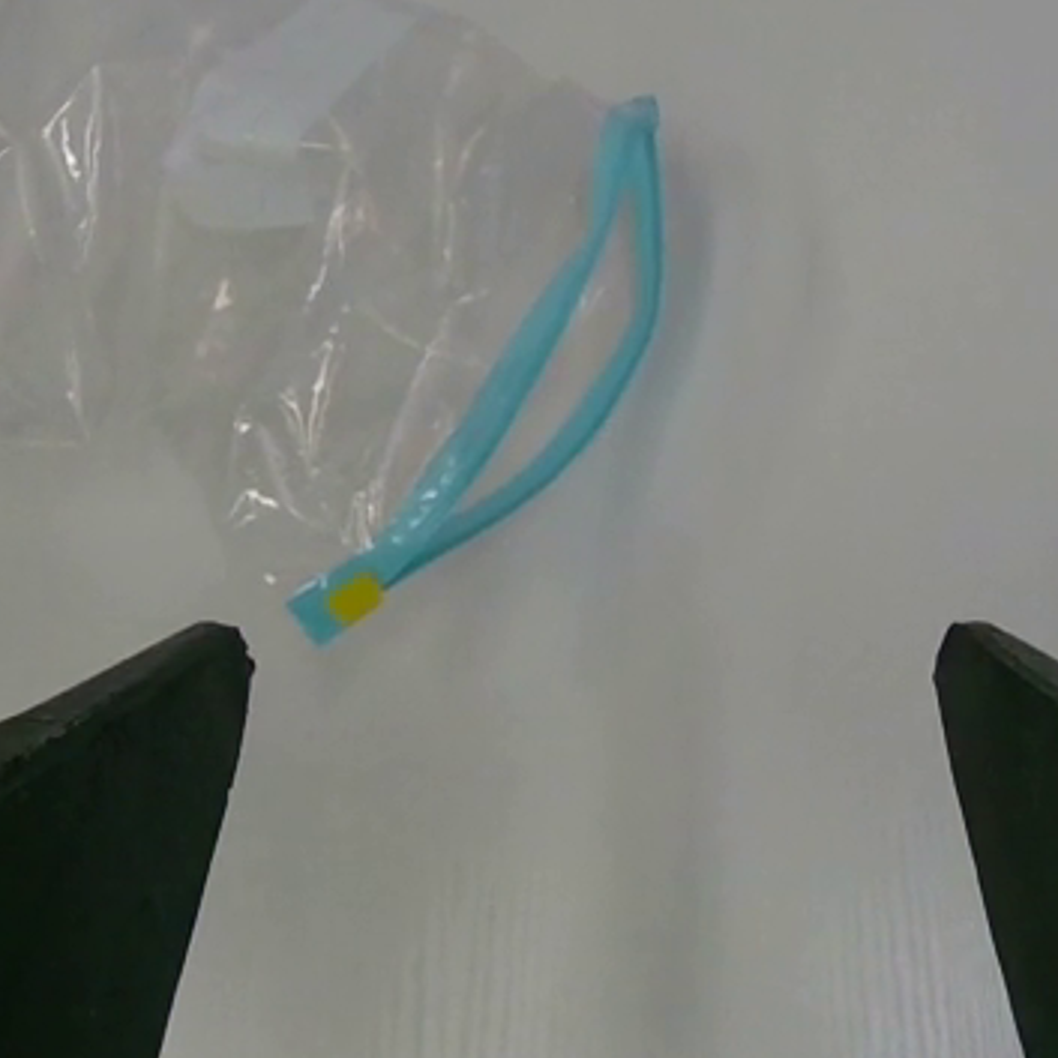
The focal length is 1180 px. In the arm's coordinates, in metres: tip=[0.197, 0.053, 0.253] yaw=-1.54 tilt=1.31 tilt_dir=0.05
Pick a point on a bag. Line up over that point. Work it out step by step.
Bag: at (247, 208)
Going straight down, the gripper lands at: (660, 874)
Error right in the picture ≈ -0.163 m
Error up in the picture ≈ 0.260 m
Picture right, in the arm's axes = (cos(yaw), sin(yaw)) = (cos(-1.54), sin(-1.54)) = (0.031, -1.000)
Picture up, in the arm's axes = (-sin(yaw), cos(yaw)) = (1.000, 0.031)
Move = error right * picture right + error up * picture up = -0.163 * (0.031, -1.000) + 0.260 * (1.000, 0.031) = (0.255, 0.171) m
New position = tip + move = (0.197, 0.053) + (0.255, 0.171) = (0.452, 0.224) m
Distance to move = sqrt(0.255^2 + 0.171^2) = 0.307 m
Lined up before the move (within 0.02 m)? 0.307 >= 0.02, so no
